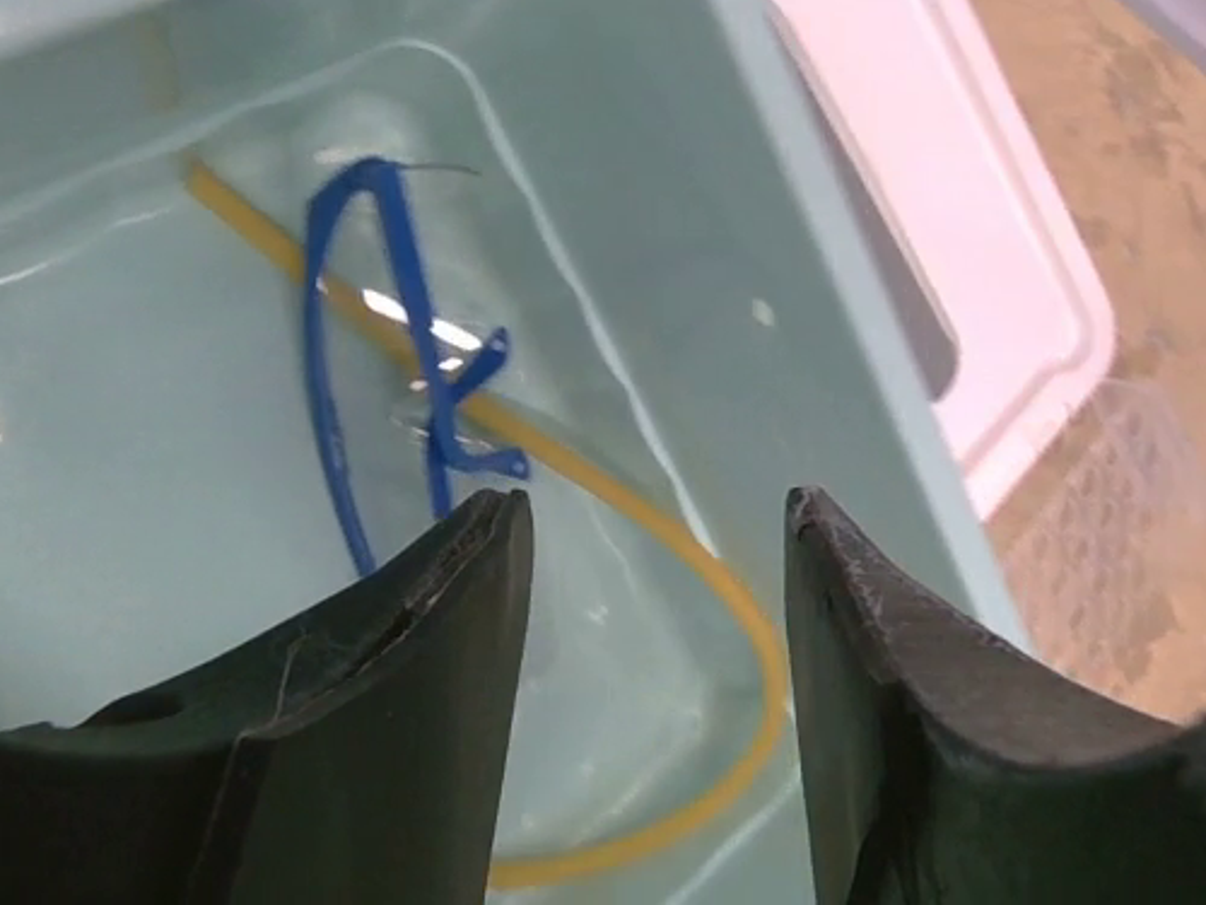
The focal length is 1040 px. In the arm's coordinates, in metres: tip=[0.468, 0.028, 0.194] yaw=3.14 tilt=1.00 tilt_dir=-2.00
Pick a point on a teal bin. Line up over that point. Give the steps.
Teal bin: pixel (1, 517)
Going straight down, the gripper lands at: (349, 444)
Error right in the picture ≈ -0.082 m
Error up in the picture ≈ -0.015 m
Picture right, in the arm's axes = (cos(yaw), sin(yaw)) = (cos(3.14), sin(3.14)) = (-1.000, 0.002)
Picture up, in the arm's axes = (-sin(yaw), cos(yaw)) = (-0.002, -1.000)
Move = error right · picture right + error up · picture up = -0.082 · (-1.000, 0.002) + (-0.015) · (-0.002, -1.000) = (0.082, 0.015) m
Goal = tip + move = (0.468, 0.028) + (0.082, 0.015) = (0.550, 0.043) m
Distance to move = √(0.082² + 0.015²) = 0.083 m
Lined up to begin with (within 0.02 m)? 0.083 ≥ 0.02, so no
